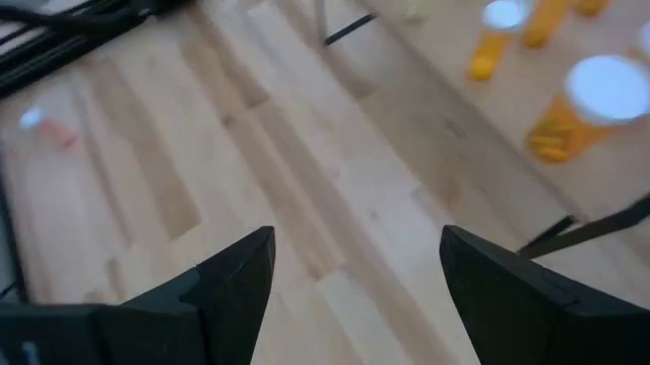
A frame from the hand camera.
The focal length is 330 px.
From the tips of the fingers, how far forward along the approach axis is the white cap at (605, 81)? Around 0.11 meters
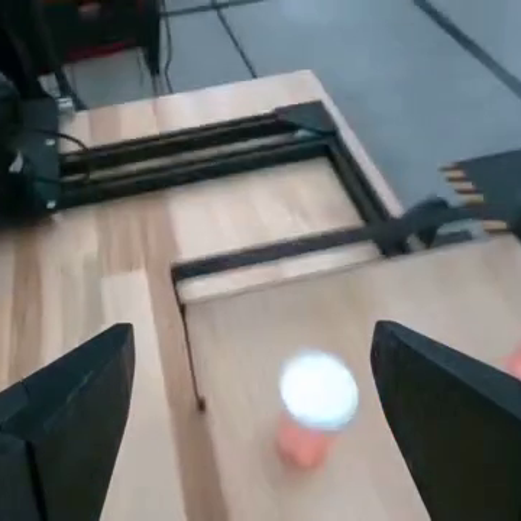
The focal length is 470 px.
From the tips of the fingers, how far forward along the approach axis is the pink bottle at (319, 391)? Around 0.04 meters
